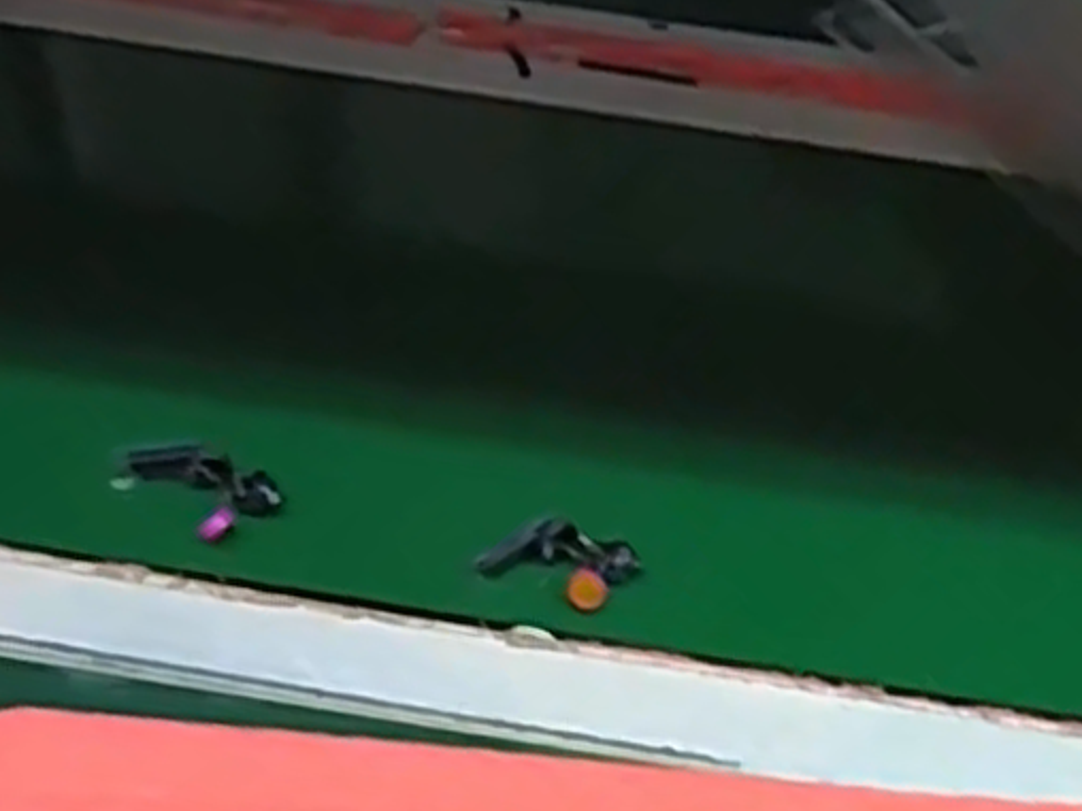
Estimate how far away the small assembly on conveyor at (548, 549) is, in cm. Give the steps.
Edges: (474, 563), (642, 566)
True size ≈ 5.8 cm
Size in pixels = √((642 − 474)² + (566 − 563)²) = 168 px
Focal length ≈ 1500 px
Depth = focal length × true size / size in pixels = 1500 × 5.8 / 168 = 51.8 cm
